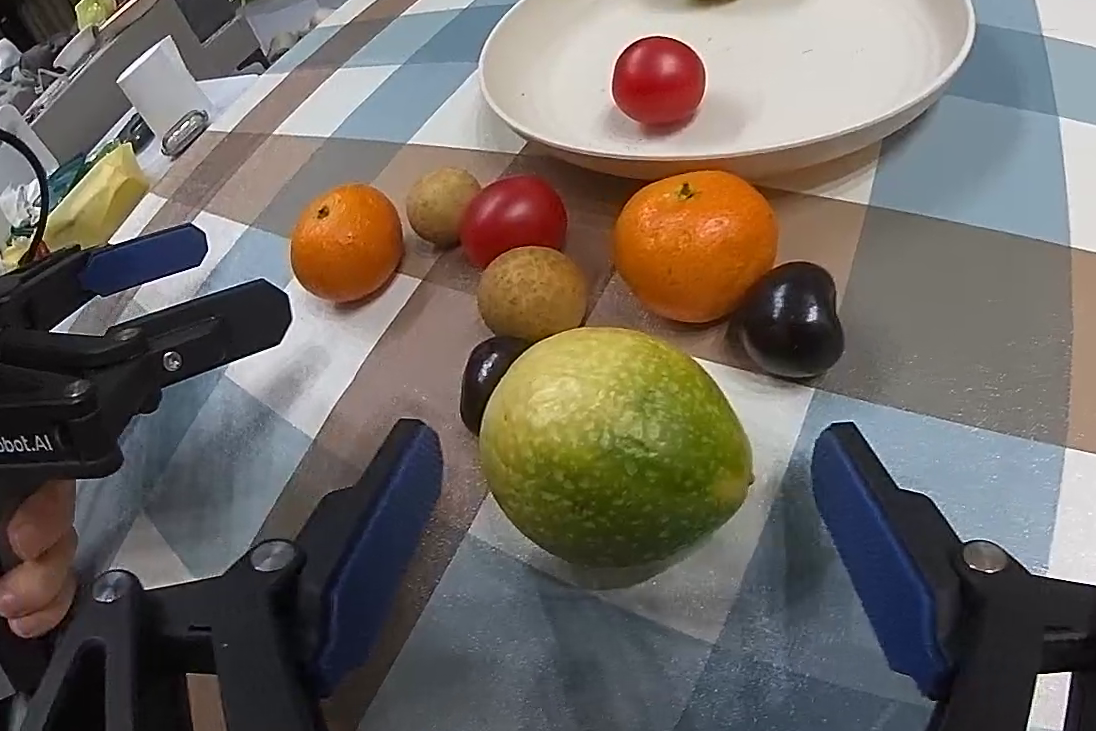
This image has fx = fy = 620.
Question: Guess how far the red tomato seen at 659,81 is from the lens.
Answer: Roughly 21.1 centimeters.

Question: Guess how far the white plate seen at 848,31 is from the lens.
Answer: Roughly 24.0 centimeters.

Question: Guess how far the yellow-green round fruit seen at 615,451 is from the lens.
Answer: Roughly 10.1 centimeters.

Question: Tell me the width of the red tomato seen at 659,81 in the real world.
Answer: Roughly 3.4 centimeters.

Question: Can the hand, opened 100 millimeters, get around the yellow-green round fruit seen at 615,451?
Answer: Yep.

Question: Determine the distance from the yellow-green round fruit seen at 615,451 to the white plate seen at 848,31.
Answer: Roughly 21.9 centimeters.

